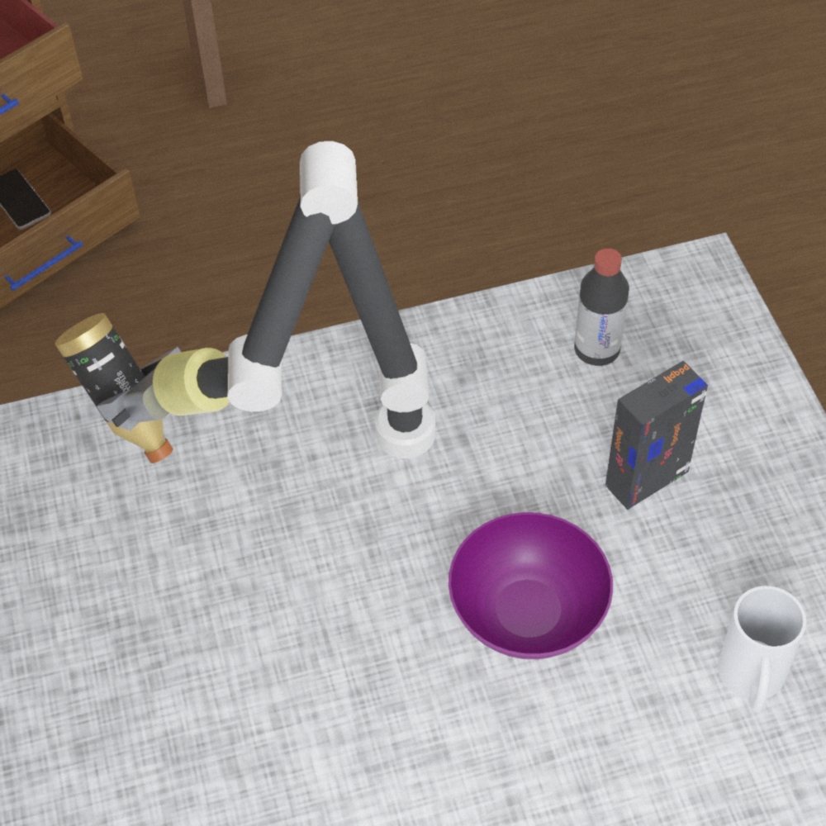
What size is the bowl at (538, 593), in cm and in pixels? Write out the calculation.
Actual size: about 16.6 cm
Edges: (474, 529), (585, 640)
Apparent size = sqrt((585 - 474)^2 + (640 - 529)^2) = 157 px
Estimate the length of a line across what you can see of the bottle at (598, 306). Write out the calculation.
Actual size: about 5.4 cm
Edges: (578, 303), (625, 310)
Apparent size = sqrt((625 - 578)^2 + (310 - 303)^2) = 48 px
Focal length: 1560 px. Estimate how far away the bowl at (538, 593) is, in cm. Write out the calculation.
Depth = focal length * actual size / apparent size = 1560 * 16.6 / 157 = 164.9 cm
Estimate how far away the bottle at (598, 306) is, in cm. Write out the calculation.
Depth = focal length * actual size / apparent size = 1560 * 5.4 / 48 = 175.5 cm
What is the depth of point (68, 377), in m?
2.932
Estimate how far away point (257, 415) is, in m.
1.833
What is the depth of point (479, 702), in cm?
161.5
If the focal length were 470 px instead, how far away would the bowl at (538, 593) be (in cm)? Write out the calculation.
Depth = focal length * actual size / apparent size = 470 * 16.6 / 157 = 49.7 cm
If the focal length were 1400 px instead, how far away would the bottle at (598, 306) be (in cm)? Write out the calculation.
Depth = focal length * actual size / apparent size = 1400 * 5.4 / 48 = 157.5 cm
